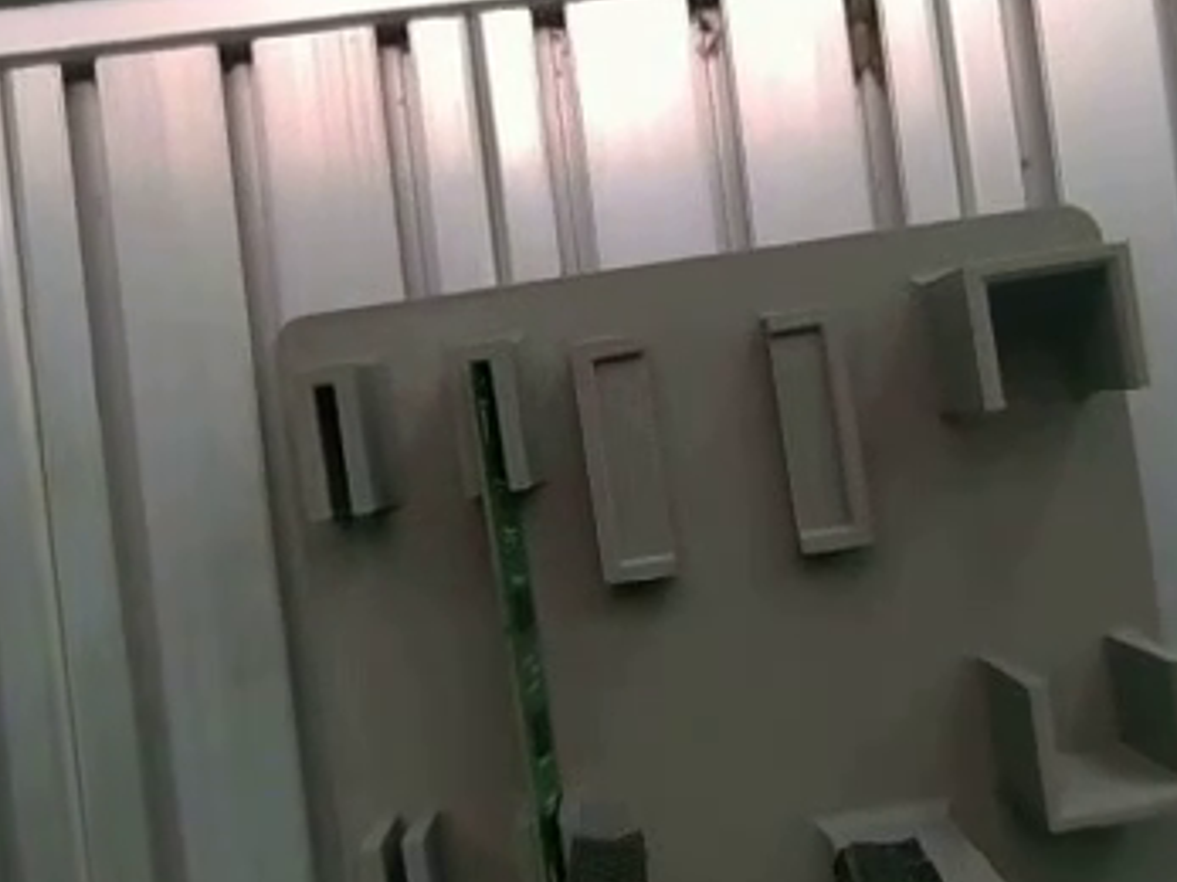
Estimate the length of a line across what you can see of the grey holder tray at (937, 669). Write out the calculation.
True size ≈ 20.0 cm
Edge pixels: (323, 765), (1152, 642)
Size in the image = sqrt((1152 - 323)^2 + (765 - 642)^2) = 838 px
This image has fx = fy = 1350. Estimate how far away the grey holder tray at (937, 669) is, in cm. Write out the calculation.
Distance = focal length * true size / size in the image = 1350 * 20.0 / 838 = 32.2 cm
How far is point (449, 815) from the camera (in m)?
0.325
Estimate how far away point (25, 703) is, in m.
0.331
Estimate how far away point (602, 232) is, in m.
0.338
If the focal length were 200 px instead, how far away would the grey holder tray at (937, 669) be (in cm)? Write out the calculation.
Distance = focal length * true size / size in the image = 200 * 20.0 / 838 = 4.8 cm
